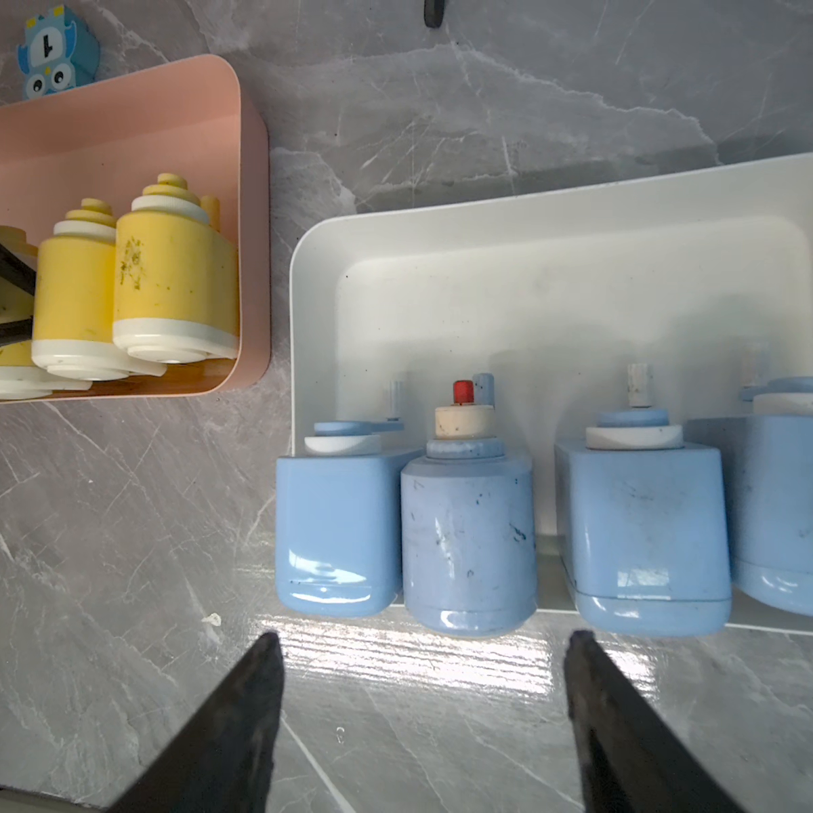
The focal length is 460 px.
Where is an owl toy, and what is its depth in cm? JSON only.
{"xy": [61, 49], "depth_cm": 32.2}
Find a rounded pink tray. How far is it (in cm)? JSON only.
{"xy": [16, 162], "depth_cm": 34.7}
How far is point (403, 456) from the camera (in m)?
0.212
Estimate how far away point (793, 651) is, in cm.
22.1
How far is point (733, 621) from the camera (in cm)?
19.0
